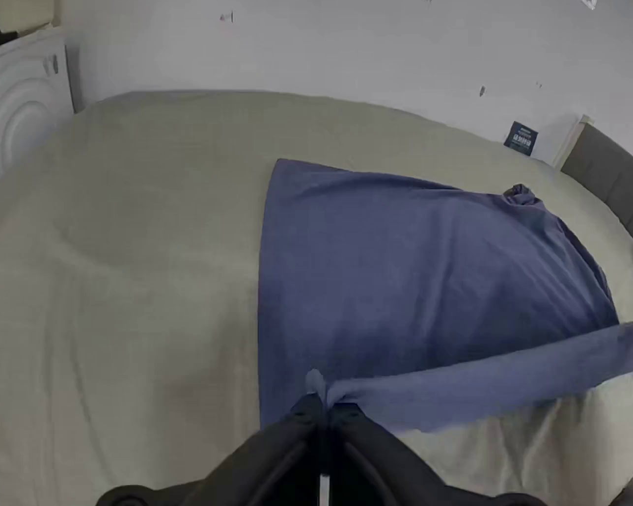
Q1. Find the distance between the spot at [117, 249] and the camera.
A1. 25.8 cm.

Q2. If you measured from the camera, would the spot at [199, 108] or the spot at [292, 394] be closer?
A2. The spot at [292, 394].

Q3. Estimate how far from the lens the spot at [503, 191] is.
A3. 54.5 cm.

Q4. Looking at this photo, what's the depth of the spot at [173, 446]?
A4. 14.5 cm.

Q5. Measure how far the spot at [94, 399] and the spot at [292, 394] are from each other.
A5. 16.3 cm.

